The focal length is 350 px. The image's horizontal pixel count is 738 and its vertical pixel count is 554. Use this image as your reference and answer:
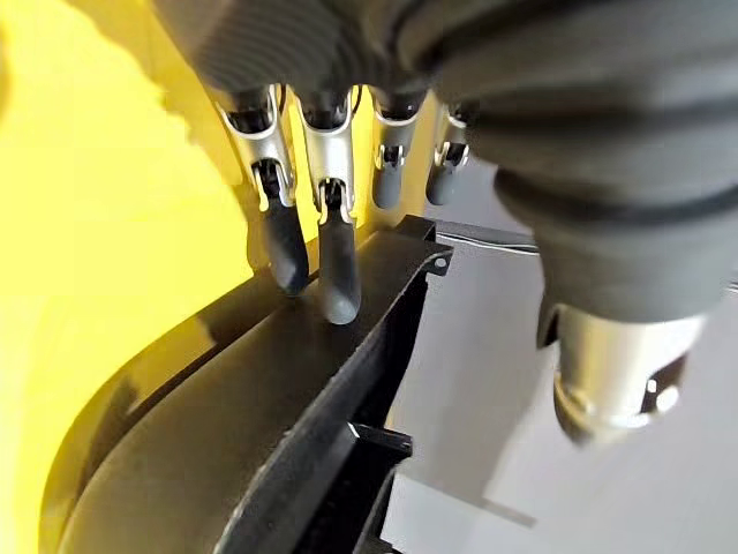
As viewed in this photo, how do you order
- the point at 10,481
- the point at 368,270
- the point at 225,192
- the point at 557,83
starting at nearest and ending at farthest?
the point at 557,83, the point at 10,481, the point at 225,192, the point at 368,270

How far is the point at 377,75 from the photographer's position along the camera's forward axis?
6.5 cm

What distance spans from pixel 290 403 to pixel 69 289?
5.8cm

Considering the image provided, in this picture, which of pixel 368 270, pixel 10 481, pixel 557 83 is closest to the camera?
pixel 557 83

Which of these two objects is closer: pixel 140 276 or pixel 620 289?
pixel 620 289

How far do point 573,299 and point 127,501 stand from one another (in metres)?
0.099

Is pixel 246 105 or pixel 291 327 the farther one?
pixel 291 327

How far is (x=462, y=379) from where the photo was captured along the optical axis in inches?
31.82

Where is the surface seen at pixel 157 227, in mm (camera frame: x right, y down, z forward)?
(-62, -16, 99)

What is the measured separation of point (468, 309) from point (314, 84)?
696 millimetres

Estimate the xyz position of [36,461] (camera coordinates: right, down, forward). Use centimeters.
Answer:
(-8.3, 4.2, 8.4)

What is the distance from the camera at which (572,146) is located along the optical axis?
0.059 meters

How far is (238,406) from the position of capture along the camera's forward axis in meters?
0.090

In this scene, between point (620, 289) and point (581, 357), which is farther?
point (581, 357)

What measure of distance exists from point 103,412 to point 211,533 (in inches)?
2.22

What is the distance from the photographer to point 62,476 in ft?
0.293

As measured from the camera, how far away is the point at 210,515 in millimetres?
67

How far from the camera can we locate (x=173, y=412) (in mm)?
85

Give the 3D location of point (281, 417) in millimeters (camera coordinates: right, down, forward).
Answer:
(-25, 33, 88)

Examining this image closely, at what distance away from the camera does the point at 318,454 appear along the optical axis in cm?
21.0

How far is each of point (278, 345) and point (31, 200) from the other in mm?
65

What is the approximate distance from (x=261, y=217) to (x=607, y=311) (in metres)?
0.101

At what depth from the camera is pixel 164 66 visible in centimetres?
8.5
